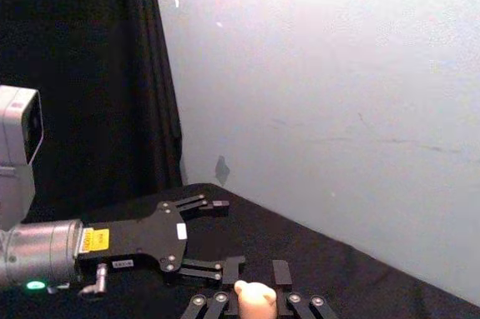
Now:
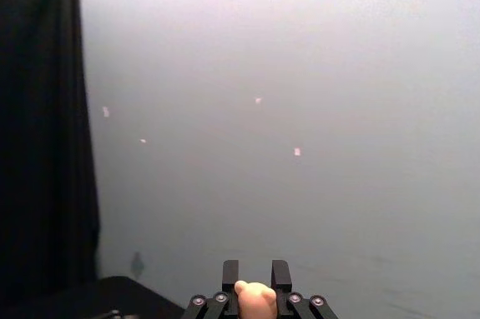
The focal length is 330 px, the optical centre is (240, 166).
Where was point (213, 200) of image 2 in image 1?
[309, 79]
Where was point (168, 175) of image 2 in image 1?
[251, 59]
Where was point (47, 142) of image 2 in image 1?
[120, 43]
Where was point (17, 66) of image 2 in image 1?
out of view
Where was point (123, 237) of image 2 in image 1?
[206, 141]
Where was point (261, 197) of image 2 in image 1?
[379, 62]
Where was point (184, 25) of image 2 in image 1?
out of view
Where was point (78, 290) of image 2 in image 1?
[165, 193]
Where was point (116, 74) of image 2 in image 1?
out of view
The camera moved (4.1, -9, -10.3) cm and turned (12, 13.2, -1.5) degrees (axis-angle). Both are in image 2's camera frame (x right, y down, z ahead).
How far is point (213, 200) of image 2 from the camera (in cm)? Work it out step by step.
In image 1: (309, 79)
Lens distortion: small
Without the rotation = (309, 79) rotated by (-12, -13.2, 1.5) degrees = (232, 152)
Disparity in y = 152 - 200 = -48 px
Pixels from centre = 152 - 166 = -14 px
Depth = (focal length · move down - pixels from centre · move ahead) / disparity = (330 · (-9) - (-14) · (-10.3)) / (-48) = (-2970 - 144.2) / (-48) = -3114.2 / (-48) = 64.9 cm
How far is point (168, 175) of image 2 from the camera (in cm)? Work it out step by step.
In image 1: (251, 59)
Lens distortion: small
Without the rotation = (251, 59) rotated by (-12, -13.2, 1.5) degrees = (177, 130)
Disparity in y = 130 - 175 = -45 px
Pixels from centre = 130 - 166 = -36 px
Depth = (focal length · move down - pixels from centre · move ahead) / disparity = (330 · (-9) - (-36) · (-10.3)) / (-45) = (-2970 - 370.8) / (-45) = -3340.8 / (-45) = 74.2 cm
